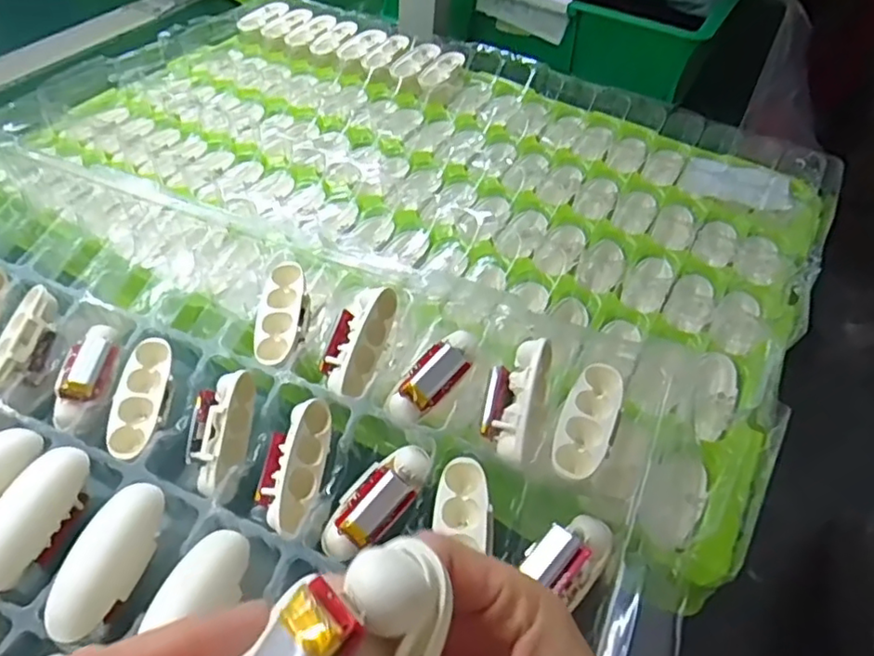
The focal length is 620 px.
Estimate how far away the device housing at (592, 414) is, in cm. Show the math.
Opposite edges: (605, 363), (569, 479)
Physical span ≈ 5.7 cm
Apparent span = √((605 - 569)² + (479 - 363)²) = 121 px
Depth = focal length · physical span / apparent span = 620 · 5.7 / 121 = 29.2 cm
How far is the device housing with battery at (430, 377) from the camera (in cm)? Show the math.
Opposite edges: (471, 334), (394, 420)
Physical span ≈ 5.8 cm
Apparent span = √((471 - 394)² + (420 - 334)²) = 115 px
Depth = focal length · physical span / apparent span = 620 · 5.8 / 115 = 31.3 cm
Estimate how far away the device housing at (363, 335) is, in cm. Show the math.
Opposite edges: (383, 286), (337, 394)
Physical span ≈ 6.3 cm
Apparent span = √((383 - 337)² + (394 - 286)²) = 117 px
Depth = focal length · physical span / apparent span = 620 · 6.3 / 117 = 33.4 cm
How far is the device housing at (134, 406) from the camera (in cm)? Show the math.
Opposite edges: (151, 337), (126, 460)
Physical span ≈ 6.5 cm
Apparent span = √((151 - 126)² + (460 - 337)²) = 126 px
Depth = focal length · physical span / apparent span = 620 · 6.5 / 126 = 32.0 cm
